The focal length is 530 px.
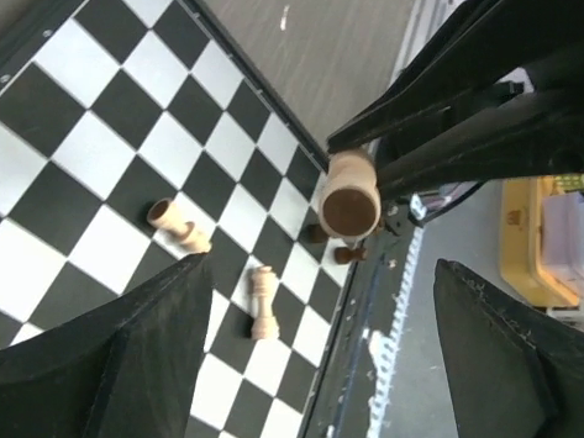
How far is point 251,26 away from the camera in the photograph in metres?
0.428

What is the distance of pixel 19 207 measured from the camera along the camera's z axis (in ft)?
0.861

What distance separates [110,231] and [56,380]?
239mm

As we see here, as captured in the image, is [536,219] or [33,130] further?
[536,219]

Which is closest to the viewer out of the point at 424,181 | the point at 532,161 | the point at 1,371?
the point at 1,371

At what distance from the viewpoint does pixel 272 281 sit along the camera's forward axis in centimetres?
37.0

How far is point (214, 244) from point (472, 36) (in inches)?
9.51

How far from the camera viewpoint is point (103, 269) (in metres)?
0.291

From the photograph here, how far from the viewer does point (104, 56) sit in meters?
0.303

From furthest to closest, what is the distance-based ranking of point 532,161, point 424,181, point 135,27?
point 135,27, point 424,181, point 532,161

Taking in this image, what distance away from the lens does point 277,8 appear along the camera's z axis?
45.5 centimetres

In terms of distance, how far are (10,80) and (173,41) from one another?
0.108 meters

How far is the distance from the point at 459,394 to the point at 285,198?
30.1 centimetres

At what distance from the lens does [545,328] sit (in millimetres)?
88

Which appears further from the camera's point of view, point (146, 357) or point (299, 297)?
point (299, 297)

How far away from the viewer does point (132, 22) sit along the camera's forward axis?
0.319m

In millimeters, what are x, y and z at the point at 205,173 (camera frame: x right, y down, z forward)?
(-55, -30, 351)

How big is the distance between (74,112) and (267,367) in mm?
207

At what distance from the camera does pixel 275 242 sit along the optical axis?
0.396m

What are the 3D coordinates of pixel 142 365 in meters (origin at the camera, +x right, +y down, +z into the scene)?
(-0.026, 0.026, 0.096)

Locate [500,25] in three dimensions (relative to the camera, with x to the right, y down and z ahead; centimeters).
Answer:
(5.4, -5.0, 13.2)

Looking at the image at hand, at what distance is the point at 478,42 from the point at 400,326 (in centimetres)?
44.7
